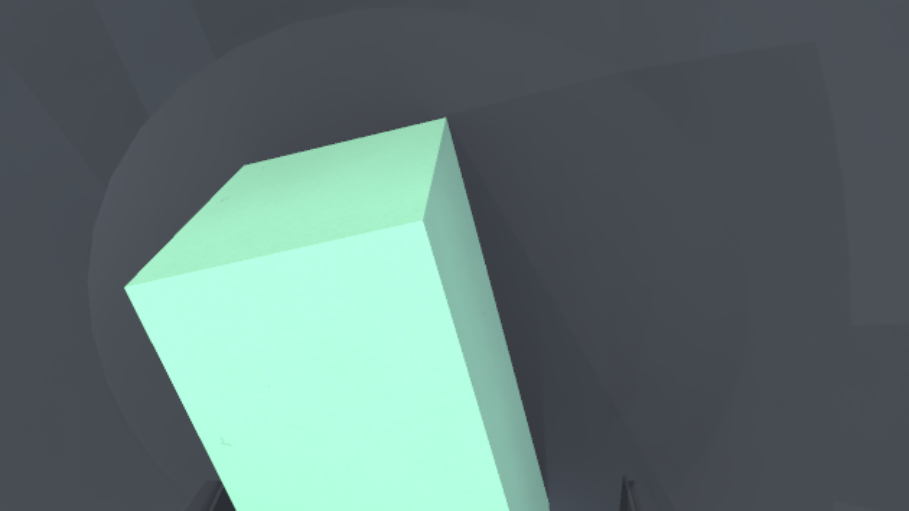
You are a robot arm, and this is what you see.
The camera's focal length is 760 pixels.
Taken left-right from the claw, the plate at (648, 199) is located 3.8 centimeters to the right.
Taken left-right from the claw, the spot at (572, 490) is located 2.8 centimeters to the right.
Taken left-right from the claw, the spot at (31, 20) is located 5.3 centimeters to the left.
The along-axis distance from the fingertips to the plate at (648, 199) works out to 1.3 centimeters.
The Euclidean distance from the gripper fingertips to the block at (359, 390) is 5.5 centimeters.
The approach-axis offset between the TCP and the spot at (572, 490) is 1.4 centimeters.
